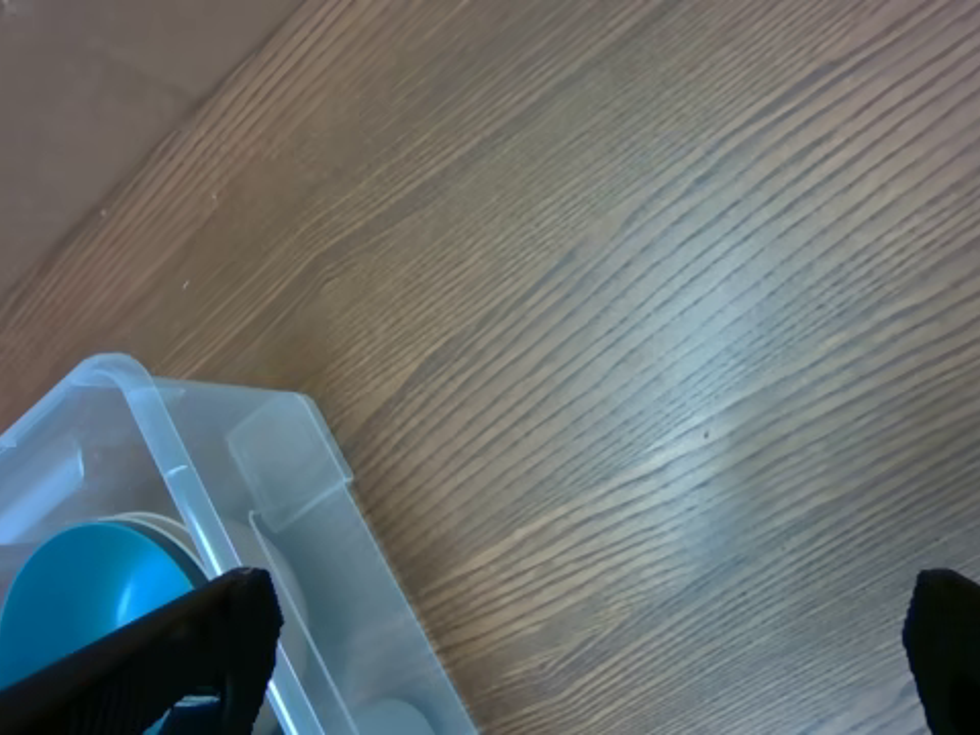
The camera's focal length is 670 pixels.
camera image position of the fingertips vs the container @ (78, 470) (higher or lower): lower
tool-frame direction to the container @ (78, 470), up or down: down
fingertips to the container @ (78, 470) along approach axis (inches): 9.2
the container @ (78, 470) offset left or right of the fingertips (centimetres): left 28.1
